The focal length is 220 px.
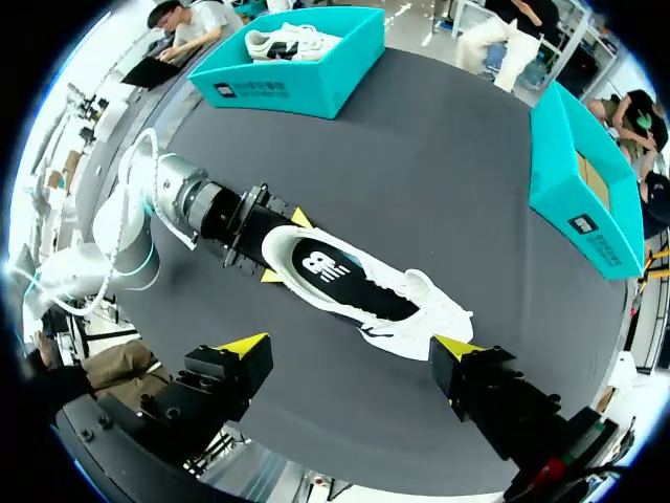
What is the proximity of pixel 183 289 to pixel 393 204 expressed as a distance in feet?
1.421

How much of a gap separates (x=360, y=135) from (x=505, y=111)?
356mm

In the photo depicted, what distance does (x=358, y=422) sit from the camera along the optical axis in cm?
29.6

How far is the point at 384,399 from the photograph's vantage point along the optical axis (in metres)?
0.298

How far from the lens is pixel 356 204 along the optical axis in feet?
1.093

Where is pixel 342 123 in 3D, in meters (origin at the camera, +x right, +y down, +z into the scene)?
(-0.016, -0.249, 0.353)

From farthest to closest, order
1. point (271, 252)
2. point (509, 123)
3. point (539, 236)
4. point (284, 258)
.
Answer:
point (509, 123), point (539, 236), point (284, 258), point (271, 252)

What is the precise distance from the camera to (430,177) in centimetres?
32.7

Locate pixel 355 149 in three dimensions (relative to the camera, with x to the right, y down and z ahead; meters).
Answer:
(0.007, -0.185, 0.344)

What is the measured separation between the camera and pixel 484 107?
0.331m

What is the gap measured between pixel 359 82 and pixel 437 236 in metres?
0.366

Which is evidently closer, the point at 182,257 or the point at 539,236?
the point at 539,236

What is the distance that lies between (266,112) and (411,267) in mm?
431

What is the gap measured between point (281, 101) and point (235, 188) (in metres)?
0.194

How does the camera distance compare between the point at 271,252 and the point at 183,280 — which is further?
the point at 183,280

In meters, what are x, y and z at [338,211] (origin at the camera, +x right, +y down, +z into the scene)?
(-0.020, -0.072, 0.335)

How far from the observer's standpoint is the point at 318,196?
34.1 cm

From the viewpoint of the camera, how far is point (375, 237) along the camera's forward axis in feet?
1.069

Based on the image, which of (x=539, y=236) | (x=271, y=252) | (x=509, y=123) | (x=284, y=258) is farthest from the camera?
(x=509, y=123)

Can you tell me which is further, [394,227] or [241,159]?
[241,159]

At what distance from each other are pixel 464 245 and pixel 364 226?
0.159 meters

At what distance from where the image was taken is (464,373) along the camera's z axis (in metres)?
0.070

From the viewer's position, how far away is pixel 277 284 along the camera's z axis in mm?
332
